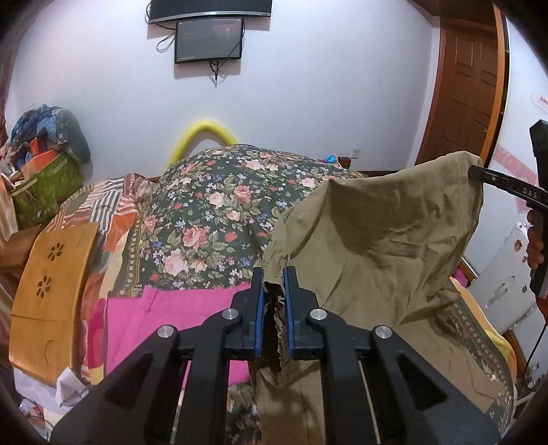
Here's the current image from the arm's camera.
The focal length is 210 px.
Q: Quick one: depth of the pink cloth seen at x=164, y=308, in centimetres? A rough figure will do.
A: Approximately 28 cm.
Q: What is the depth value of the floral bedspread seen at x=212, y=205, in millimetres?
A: I'd say 507 mm.
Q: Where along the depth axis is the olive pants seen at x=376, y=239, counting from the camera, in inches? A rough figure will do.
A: I'd say 7 in.
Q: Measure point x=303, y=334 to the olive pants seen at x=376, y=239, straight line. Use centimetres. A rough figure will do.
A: It's about 14 cm.
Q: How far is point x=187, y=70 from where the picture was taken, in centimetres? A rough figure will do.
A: It's roughly 95 cm from the lens.
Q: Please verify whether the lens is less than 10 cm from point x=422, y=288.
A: No
